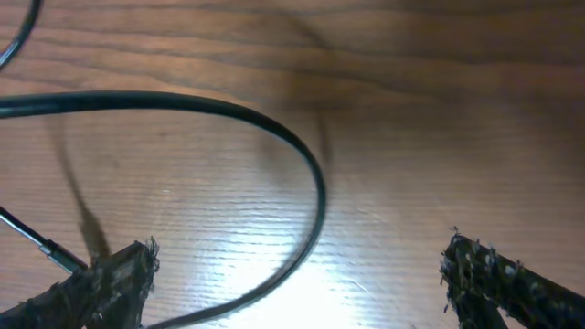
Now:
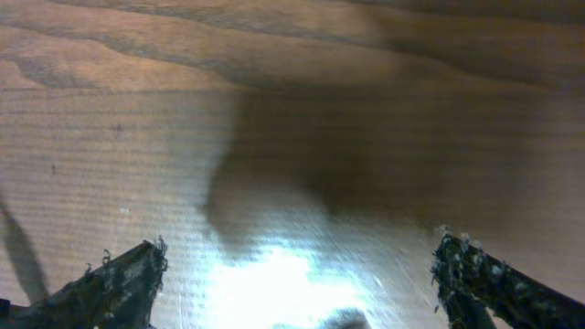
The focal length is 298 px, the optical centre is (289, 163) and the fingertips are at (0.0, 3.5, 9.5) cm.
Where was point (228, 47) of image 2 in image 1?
[237, 78]
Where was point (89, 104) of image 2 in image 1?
[142, 118]
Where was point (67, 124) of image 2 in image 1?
[127, 132]
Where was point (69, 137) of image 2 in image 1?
[128, 141]
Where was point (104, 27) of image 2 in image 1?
[154, 67]
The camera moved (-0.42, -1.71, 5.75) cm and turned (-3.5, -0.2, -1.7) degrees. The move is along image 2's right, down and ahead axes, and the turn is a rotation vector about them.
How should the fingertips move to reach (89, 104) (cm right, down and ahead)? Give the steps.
In image 1: (142, 118)
Lens distortion: small
Without the rotation = (142, 118) rotated by (3.5, 0.2, 1.7) degrees = (143, 95)
Disparity in x = 143 - 89 = 54 px
Pixels from centre = 143 - 289 = -146 px
Depth = (focal length * move right - pixels from centre * move ahead) / disparity = (298 * (-0.42) - (-146) * 5.75) / 54 = (-125.16 - (-839.5)) / 54 = 714.34 / 54 = 13.2 cm
Right of the camera = (x - centre x) * depth / focal length = (89 - 289) * 13.2 / 298 = -8.9 cm
Down from the camera = (y - centre y) * depth / focal length = (104 - 163) * 13.2 / 298 = -2.6 cm
From the fingertips = (right, down, depth) - fingertips = (-8.9, -2.6, 13.2) - (0.0, 3.5, 9.5) = (-8.9, -6.1, 3.7) cm
Would closing now pinch that exact spot? no
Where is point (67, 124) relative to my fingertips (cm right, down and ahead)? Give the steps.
In image 1: (127, 132)
Lens distortion: small
Without the rotation = (127, 132) rotated by (3.5, 0.2, 1.7) degrees = (128, 109)
Disparity in x = 128 - 67 = 61 px
Pixels from centre = 128 - 289 = -161 px
Depth = (focal length * move right - pixels from centre * move ahead) / disparity = (298 * (-0.42) - (-161) * 5.75) / 61 = (-125.16 - (-925.75)) / 61 = 800.59 / 61 = 13.1 cm
Right of the camera = (x - centre x) * depth / focal length = (67 - 289) * 13.1 / 298 = -9.8 cm
Down from the camera = (y - centre y) * depth / focal length = (124 - 163) * 13.1 / 298 = -1.7 cm
From the fingertips = (right, down, depth) - fingertips = (-9.8, -1.7, 13.1) - (0.0, 3.5, 9.5) = (-9.8, -5.2, 3.6) cm
Would closing now pinch that exact spot? no
